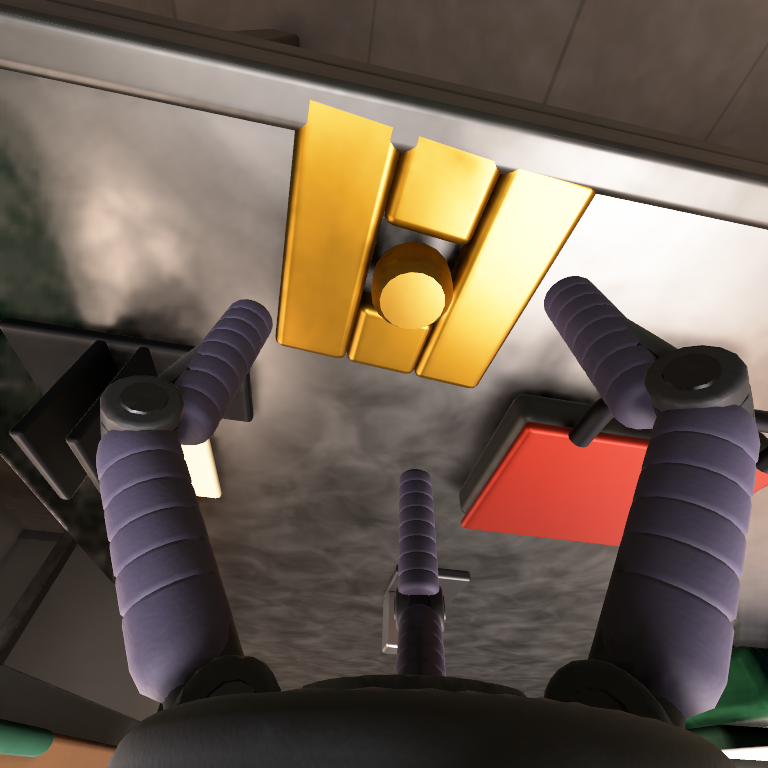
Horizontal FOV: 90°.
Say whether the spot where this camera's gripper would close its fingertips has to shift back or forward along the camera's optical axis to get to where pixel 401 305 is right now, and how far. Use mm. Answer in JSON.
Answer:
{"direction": "forward", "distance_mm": 35}

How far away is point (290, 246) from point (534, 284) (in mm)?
113

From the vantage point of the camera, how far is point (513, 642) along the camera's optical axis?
66.7 centimetres

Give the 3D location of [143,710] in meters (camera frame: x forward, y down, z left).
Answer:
(1.782, 1.522, 1.121)

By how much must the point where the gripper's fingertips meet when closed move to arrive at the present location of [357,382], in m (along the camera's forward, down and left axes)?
(0.120, 0.000, 0.026)

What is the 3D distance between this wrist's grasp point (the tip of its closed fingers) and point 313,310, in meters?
0.084

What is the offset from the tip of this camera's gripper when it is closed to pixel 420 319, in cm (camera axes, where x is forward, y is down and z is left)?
(4.0, -2.8, -0.8)

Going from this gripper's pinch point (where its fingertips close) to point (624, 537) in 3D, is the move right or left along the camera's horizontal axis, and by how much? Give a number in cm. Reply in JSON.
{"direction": "right", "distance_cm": 2.8}

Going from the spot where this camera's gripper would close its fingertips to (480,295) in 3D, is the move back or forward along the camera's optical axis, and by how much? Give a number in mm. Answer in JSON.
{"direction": "forward", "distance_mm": 53}

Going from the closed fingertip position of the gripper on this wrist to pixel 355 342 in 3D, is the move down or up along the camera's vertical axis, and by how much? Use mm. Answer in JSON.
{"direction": "up", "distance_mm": 22}

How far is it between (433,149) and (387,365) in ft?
0.352

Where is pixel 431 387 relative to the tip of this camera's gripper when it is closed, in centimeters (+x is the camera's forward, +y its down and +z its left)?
(12.1, 0.3, -2.3)

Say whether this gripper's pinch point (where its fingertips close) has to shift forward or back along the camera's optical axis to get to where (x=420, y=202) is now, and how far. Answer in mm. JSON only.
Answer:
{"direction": "forward", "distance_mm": 25}

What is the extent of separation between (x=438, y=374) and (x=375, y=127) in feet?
0.405

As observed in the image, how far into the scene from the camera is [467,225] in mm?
160

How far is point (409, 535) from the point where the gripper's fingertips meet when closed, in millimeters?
57

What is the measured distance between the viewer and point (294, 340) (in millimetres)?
205

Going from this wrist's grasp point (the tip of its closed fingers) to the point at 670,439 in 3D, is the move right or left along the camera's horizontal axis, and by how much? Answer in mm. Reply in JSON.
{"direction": "right", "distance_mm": 37}

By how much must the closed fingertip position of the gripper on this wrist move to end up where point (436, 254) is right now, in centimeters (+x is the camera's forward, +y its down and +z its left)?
(3.4, -5.5, -1.4)

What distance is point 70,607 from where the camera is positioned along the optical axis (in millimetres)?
2010
